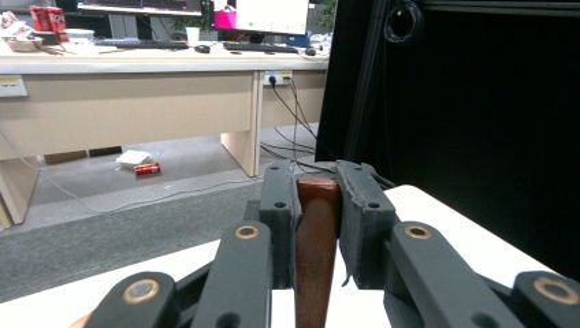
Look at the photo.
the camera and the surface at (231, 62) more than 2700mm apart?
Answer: No.
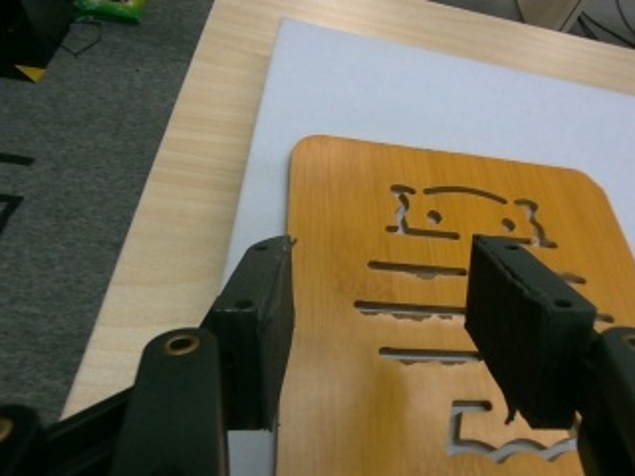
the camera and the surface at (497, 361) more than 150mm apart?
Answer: No.
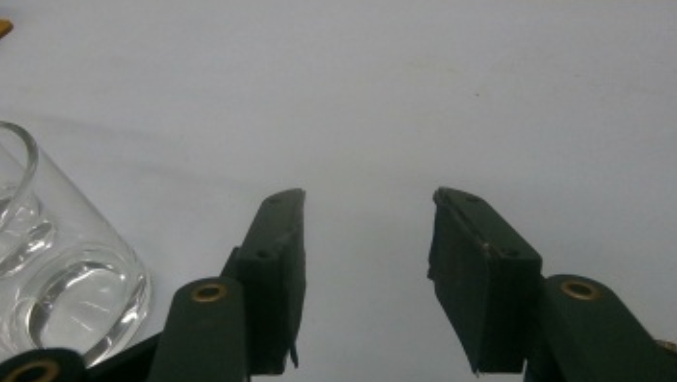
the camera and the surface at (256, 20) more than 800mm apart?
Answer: No.
